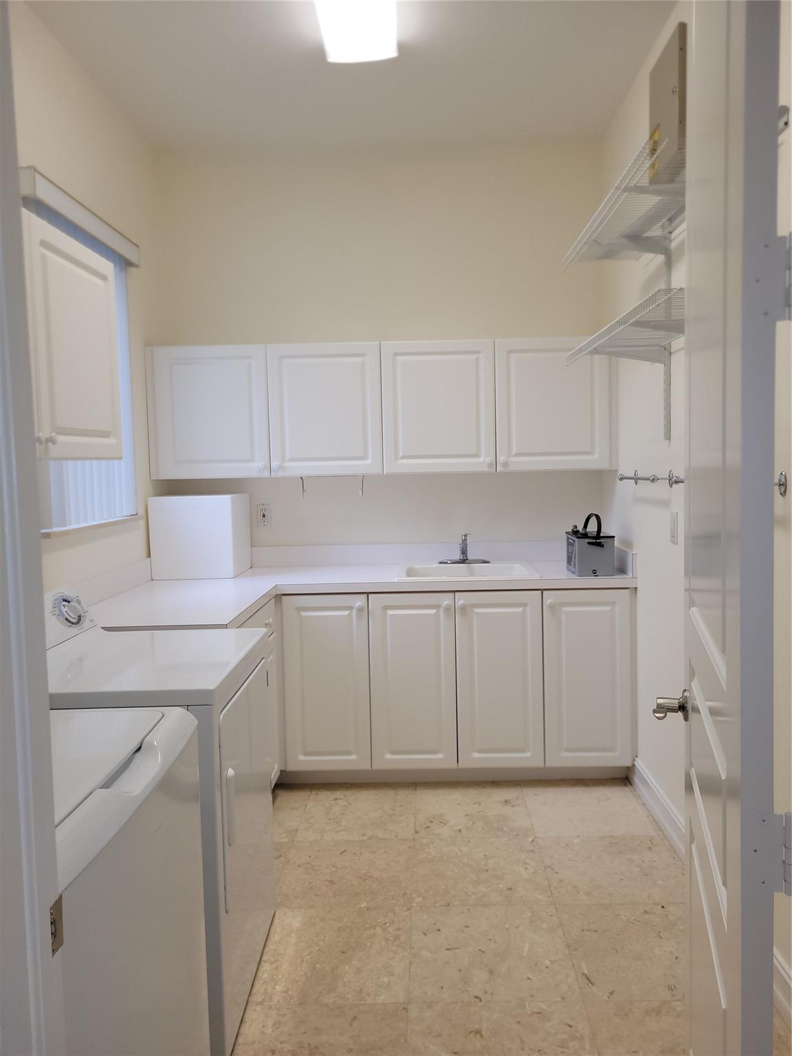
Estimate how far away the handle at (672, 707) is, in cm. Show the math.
Endpoints: (651, 710), (688, 710)
Physical size ≈ 7.3 cm
Apparent size = 688 - 651 = 37 px
Focal length ≈ 790 px
Distance from the camera = focal length × physical size / apparent size = 790 × 7.3 / 37 = 155.9 cm
